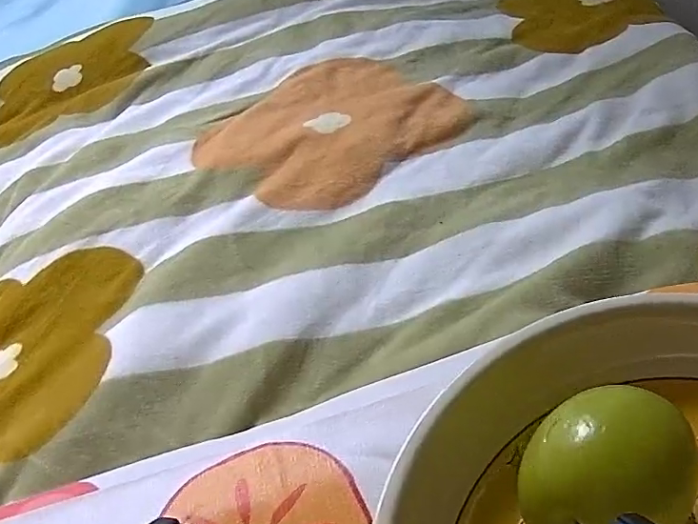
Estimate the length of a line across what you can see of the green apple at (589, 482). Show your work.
True span ≈ 5.3 cm
Edge pixels: (523, 517), (693, 428)
Span in the image = √((693 - 523)² + (517 - 428)²) = 192 px
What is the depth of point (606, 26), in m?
0.78
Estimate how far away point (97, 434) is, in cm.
48.5
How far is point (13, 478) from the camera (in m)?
0.47
